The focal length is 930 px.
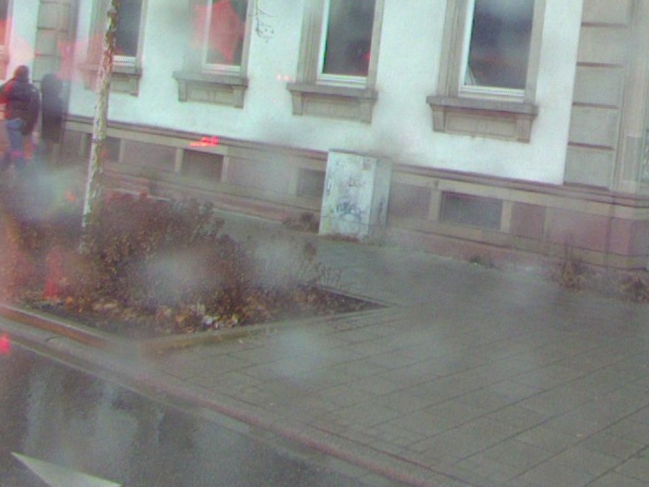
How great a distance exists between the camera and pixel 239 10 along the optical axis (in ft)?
44.8

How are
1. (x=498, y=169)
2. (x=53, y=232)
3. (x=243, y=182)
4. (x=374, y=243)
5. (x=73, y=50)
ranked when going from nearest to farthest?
(x=53, y=232)
(x=498, y=169)
(x=374, y=243)
(x=243, y=182)
(x=73, y=50)

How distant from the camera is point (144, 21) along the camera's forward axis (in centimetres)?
1506

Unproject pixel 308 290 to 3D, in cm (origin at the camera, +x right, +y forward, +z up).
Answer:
(-10, 776, -35)

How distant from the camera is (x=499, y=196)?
10558 millimetres

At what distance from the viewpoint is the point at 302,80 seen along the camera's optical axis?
41.7ft

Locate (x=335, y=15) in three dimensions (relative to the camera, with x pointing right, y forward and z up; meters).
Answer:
(0.15, 12.56, 2.95)

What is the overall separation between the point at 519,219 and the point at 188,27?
6458 millimetres

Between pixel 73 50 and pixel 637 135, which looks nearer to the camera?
pixel 637 135

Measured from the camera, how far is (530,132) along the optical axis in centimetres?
1022

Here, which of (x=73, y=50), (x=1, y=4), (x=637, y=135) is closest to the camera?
(x=637, y=135)

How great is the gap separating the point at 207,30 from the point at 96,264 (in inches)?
295

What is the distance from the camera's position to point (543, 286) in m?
9.62

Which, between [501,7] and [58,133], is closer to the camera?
[501,7]

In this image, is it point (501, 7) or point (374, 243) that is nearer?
point (501, 7)

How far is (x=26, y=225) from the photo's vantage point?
25.3 feet

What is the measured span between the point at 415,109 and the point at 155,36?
5279mm

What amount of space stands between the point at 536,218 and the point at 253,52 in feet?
16.9

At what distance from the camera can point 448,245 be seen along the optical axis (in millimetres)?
10944

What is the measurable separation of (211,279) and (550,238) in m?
4.10

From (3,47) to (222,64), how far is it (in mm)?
5578

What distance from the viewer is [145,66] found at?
1503 cm

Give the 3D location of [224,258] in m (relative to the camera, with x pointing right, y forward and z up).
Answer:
(-0.83, 8.55, -0.11)
